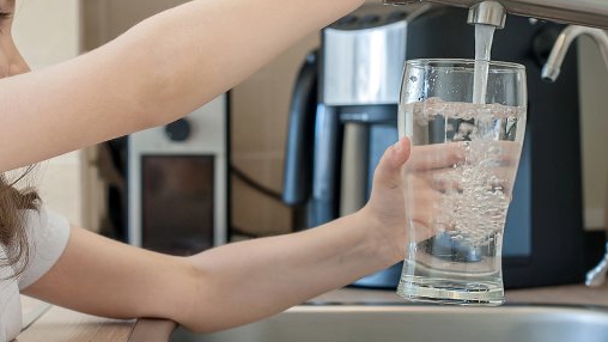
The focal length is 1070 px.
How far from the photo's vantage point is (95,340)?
856 millimetres

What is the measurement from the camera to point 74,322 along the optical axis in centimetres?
96

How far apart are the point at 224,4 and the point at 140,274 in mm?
343

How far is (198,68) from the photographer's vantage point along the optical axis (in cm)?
71

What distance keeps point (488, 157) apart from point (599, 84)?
28.4 inches

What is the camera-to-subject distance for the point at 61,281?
0.97m

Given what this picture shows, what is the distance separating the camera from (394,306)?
1083mm

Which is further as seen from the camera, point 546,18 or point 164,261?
point 164,261

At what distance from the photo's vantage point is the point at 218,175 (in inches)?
60.5

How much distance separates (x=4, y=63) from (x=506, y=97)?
1.31ft

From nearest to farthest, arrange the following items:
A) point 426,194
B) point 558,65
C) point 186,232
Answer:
point 426,194 < point 558,65 < point 186,232

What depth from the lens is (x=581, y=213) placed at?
4.41 ft

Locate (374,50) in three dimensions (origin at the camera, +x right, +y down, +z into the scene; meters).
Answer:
(0.09, -0.15, 1.30)

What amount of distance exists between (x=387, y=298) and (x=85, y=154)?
0.58 meters

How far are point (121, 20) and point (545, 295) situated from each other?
876 millimetres

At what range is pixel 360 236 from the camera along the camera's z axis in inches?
38.6

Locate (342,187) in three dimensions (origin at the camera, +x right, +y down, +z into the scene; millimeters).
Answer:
(49, 20, 1364)

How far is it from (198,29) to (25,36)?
866mm

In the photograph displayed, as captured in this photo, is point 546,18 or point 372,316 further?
point 372,316

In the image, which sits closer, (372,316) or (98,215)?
(372,316)

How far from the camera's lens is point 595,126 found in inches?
54.5

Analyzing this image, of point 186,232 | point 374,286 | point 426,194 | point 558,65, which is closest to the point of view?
point 426,194

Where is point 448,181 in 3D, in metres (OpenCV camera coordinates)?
(0.10, 0.01, 0.73)
